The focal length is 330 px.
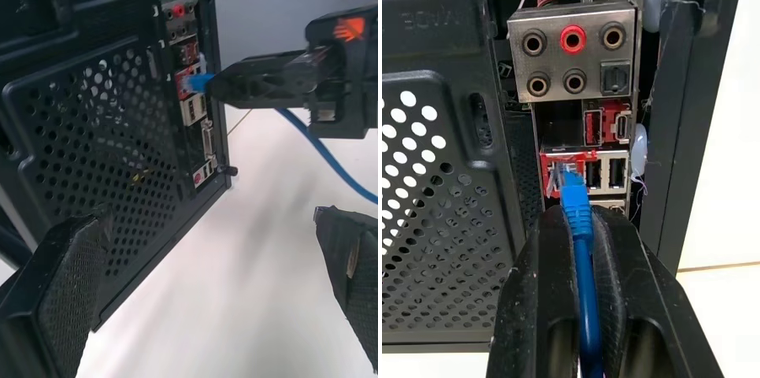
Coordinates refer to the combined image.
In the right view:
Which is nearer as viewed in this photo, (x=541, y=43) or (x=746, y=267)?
(x=541, y=43)

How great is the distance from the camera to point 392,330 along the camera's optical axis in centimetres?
17.8

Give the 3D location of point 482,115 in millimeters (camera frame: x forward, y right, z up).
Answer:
(111, -30, 25)

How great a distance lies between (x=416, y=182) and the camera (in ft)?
0.404

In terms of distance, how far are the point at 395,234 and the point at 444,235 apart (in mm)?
21

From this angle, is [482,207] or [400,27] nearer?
[400,27]

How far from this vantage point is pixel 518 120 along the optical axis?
115 millimetres

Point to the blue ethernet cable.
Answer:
[576, 208]

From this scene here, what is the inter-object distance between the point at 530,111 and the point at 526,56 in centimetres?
1.9

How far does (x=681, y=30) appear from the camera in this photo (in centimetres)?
9.8

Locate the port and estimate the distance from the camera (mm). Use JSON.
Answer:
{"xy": [561, 164], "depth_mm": 122}

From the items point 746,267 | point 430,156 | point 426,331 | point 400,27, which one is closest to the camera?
point 400,27

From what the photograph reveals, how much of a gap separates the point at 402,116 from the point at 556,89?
0.171 feet

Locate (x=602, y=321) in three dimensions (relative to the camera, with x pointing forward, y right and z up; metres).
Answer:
(0.070, 0.006, -0.027)

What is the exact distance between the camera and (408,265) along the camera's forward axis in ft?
0.496

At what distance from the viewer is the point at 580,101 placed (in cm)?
12.0

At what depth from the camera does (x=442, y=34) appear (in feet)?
0.306

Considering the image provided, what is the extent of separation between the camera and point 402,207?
0.426ft
